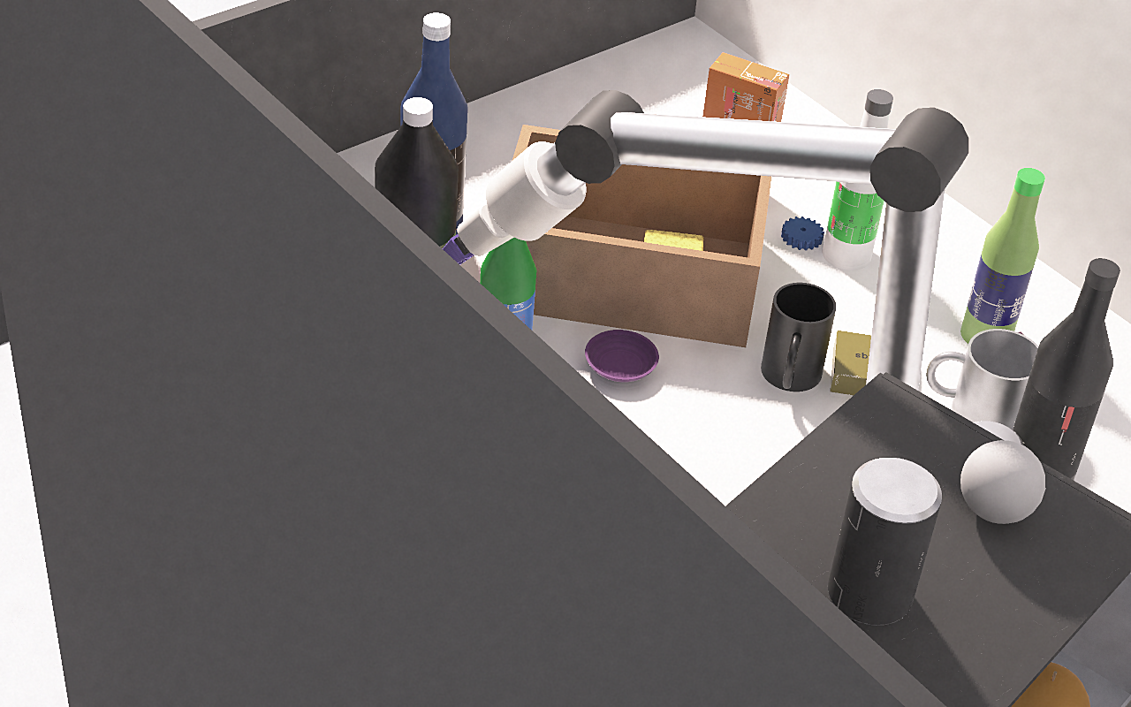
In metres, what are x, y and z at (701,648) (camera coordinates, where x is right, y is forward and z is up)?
(0.089, 1.287, -0.194)

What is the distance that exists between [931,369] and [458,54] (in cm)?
75.5

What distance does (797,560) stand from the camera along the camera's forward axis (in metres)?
1.53

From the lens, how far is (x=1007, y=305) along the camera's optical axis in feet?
7.25

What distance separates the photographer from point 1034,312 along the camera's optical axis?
2.31m

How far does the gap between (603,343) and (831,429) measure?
1.948 ft

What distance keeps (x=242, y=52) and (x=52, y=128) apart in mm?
394

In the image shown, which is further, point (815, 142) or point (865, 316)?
point (865, 316)

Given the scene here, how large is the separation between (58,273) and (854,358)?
2.867ft

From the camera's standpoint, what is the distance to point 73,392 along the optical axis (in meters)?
2.19

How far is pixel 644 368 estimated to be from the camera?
2186mm

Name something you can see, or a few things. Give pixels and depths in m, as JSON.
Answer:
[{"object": "bowl", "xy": [621, 355], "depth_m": 2.202}, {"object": "mug", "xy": [798, 337], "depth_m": 2.117}]

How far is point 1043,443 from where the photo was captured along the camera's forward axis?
6.599 ft

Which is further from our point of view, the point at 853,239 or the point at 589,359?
the point at 853,239

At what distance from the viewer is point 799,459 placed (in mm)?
1616

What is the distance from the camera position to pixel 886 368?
1.75 meters

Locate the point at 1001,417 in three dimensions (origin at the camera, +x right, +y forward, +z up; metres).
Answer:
(0.474, 2.122, -0.070)
